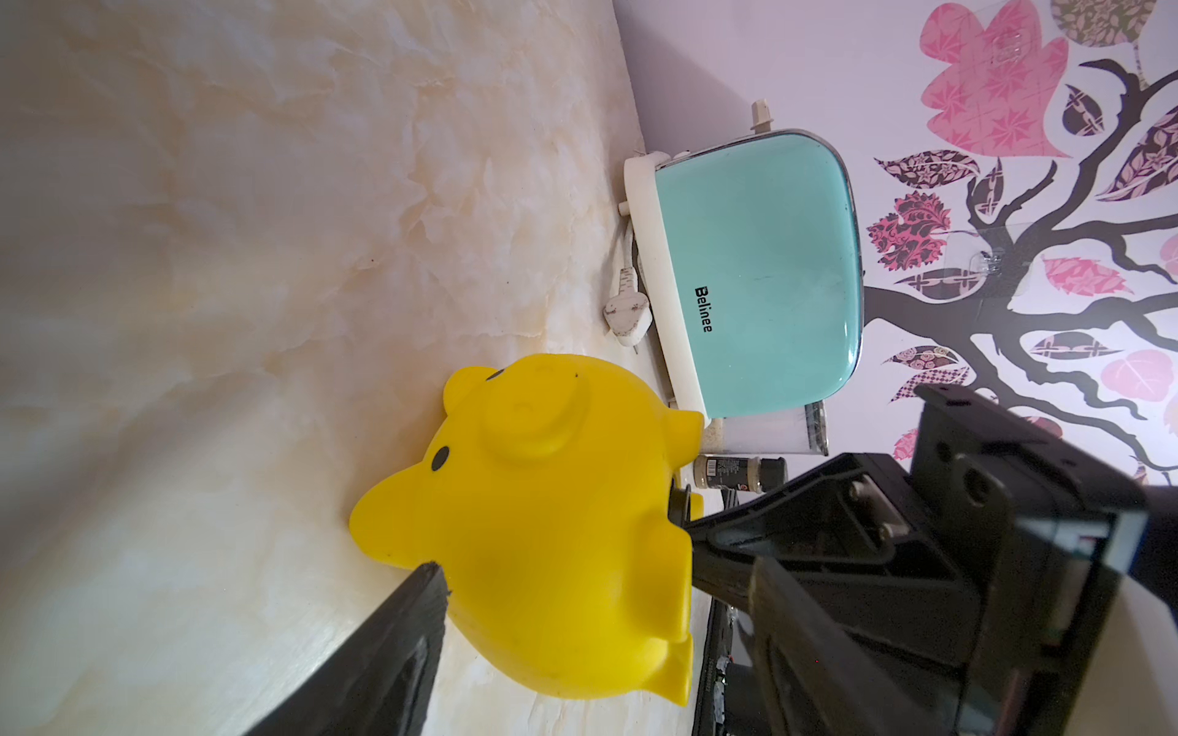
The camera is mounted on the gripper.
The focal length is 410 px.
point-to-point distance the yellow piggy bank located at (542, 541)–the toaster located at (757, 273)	335 mm
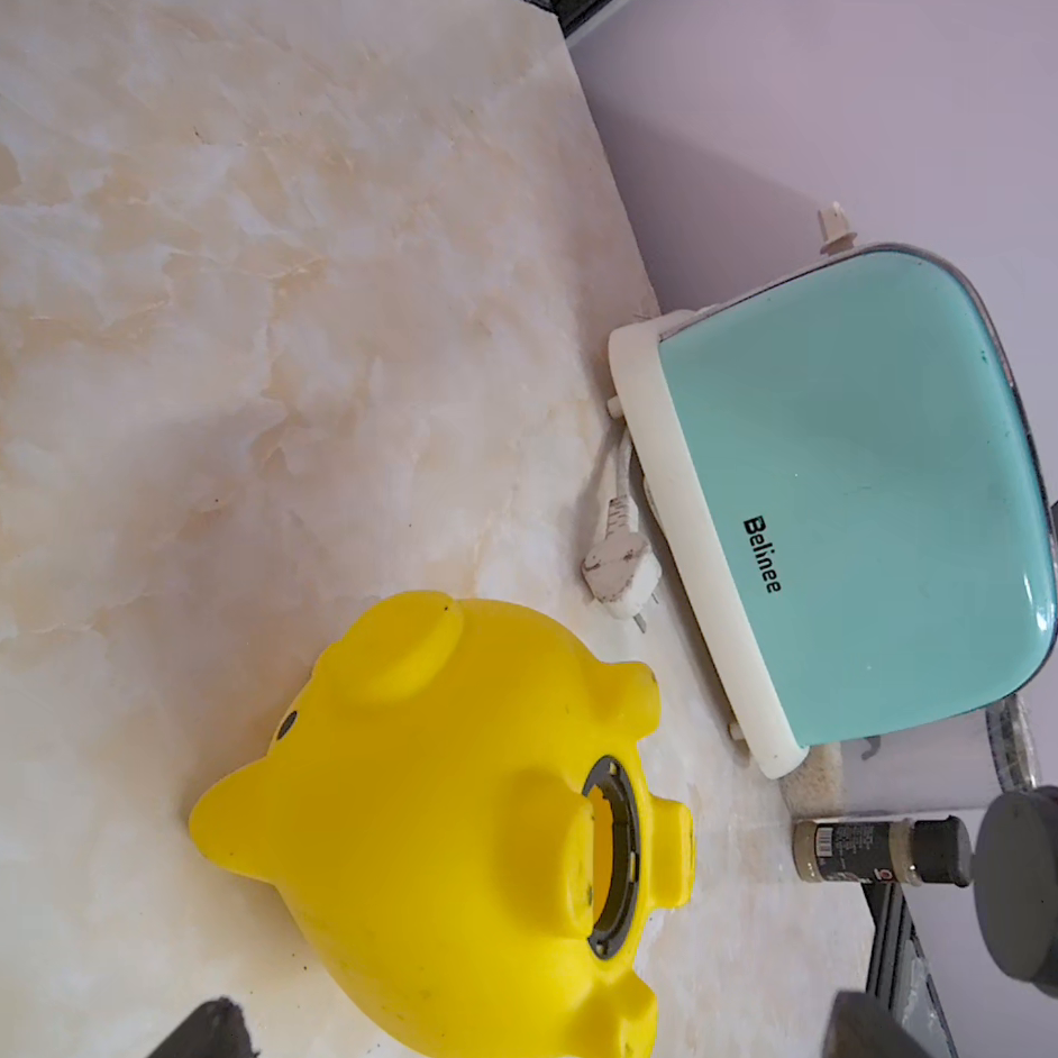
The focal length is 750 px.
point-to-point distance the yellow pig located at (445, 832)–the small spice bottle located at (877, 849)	442 mm
